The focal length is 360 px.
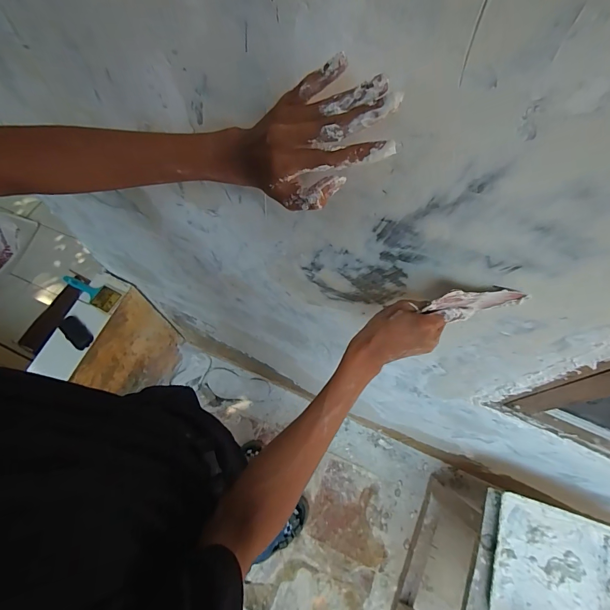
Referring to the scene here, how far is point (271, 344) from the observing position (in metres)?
1.040

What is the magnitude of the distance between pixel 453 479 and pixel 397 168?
58.67 inches

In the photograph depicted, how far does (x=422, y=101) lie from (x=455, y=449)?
3.892ft

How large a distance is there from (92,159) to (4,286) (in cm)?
196.8

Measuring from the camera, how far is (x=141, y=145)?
34.6 centimetres

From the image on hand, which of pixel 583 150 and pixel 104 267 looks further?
pixel 104 267

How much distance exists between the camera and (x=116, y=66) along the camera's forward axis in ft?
1.232

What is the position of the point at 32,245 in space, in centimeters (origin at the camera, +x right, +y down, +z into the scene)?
(-143.3, -31.4, 187.0)

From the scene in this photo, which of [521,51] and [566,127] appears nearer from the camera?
[521,51]

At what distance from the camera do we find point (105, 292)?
1.070m

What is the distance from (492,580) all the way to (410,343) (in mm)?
772

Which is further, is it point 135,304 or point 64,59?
point 135,304

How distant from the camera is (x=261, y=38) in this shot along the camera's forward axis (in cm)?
28.8

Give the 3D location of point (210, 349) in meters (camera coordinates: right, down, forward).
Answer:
(-0.395, 0.187, 1.487)

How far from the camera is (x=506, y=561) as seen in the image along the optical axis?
83.8 centimetres

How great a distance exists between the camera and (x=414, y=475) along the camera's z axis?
55.90 inches

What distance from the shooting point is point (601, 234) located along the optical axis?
310 millimetres

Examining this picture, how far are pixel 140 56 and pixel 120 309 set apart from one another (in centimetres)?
88.7

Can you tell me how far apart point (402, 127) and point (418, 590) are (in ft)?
5.059

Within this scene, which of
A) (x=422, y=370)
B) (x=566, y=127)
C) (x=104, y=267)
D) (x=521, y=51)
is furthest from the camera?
(x=104, y=267)

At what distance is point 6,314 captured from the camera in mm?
1748

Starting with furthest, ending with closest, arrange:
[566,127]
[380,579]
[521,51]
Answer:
[380,579] > [566,127] > [521,51]

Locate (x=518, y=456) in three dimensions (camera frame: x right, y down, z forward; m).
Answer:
(0.571, 0.406, 0.954)
